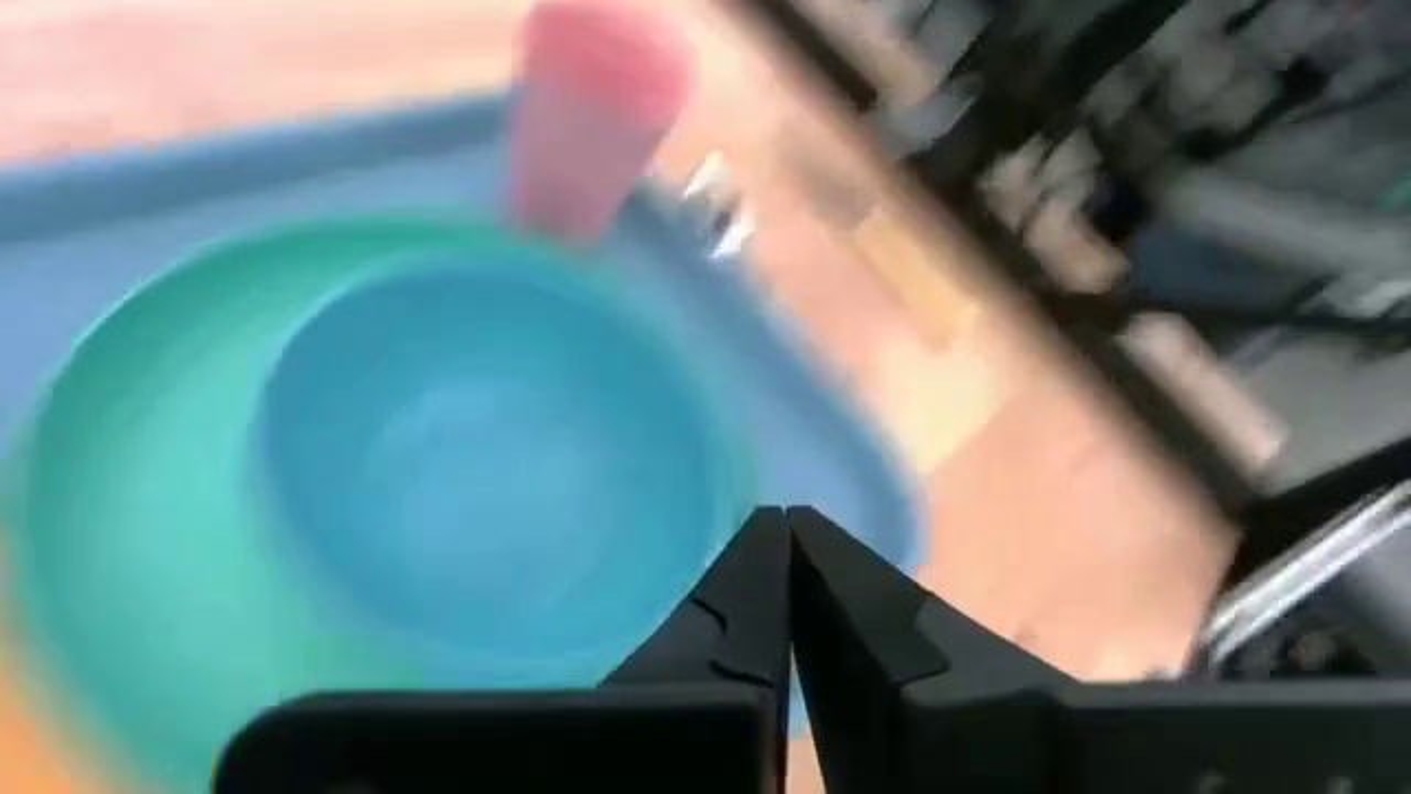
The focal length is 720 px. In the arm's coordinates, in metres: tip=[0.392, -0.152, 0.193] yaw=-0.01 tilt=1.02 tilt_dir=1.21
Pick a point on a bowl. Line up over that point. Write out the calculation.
Bowl: pixel (461, 462)
Spot straight below the gripper: (478, 719)
Gap right in the image ≈ -0.026 m
Gap up in the image ≈ 0.087 m
Image right, in the arm's axes = (cos(yaw), sin(yaw)) = (cos(-0.01), sin(-0.01)) = (1.000, -0.010)
Image up, in the arm's axes = (-sin(yaw), cos(yaw)) = (0.010, 1.000)
Move = gap right · image right + gap up · image up = -0.026 · (1.000, -0.010) + 0.087 · (0.010, 1.000) = (-0.025, 0.087) m
New position = tip + move = (0.392, -0.152) + (-0.025, 0.087) = (0.367, -0.065) m
Length of the move = √((-0.025)² + 0.087²) = 0.091 m
Lined up already (within 0.02 m)? 0.091 ≥ 0.02, so no
